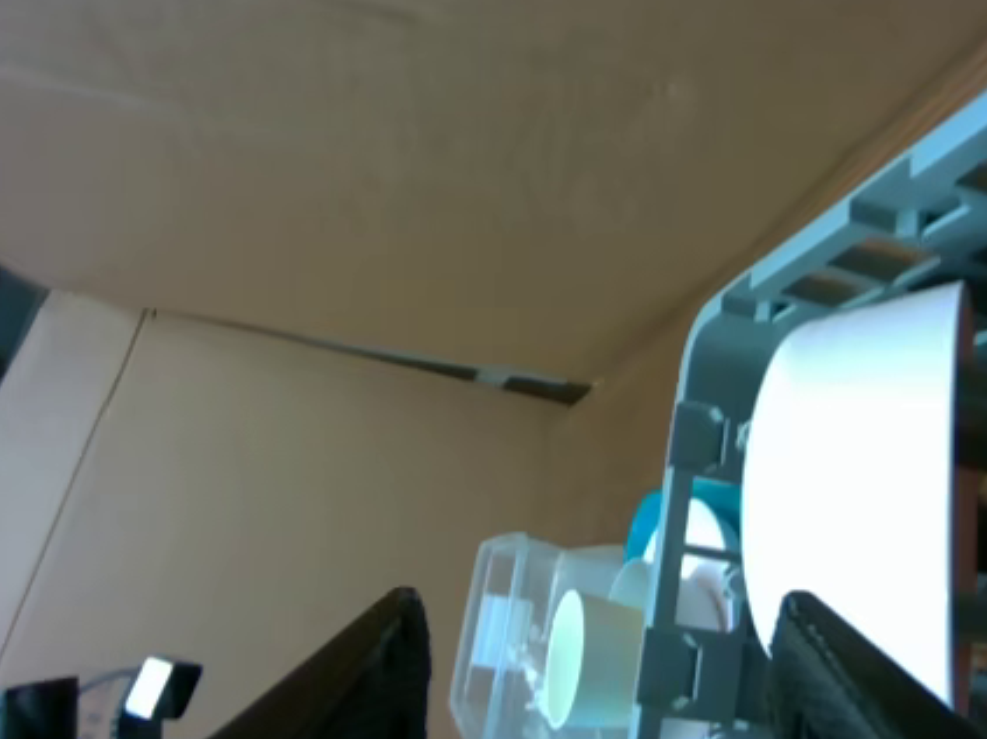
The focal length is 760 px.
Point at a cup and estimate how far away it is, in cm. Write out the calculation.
Position in the image: (596, 635)
Edges: (583, 725), (601, 598)
Size in the image = √((601 - 583)² + (725 - 598)²) = 128 px
True size ≈ 6.8 cm
Distance = focal length × true size / size in the image = 760 × 6.8 / 128 = 40.4 cm
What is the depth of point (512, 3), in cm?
36.8
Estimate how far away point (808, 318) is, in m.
0.290
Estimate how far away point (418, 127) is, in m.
0.478
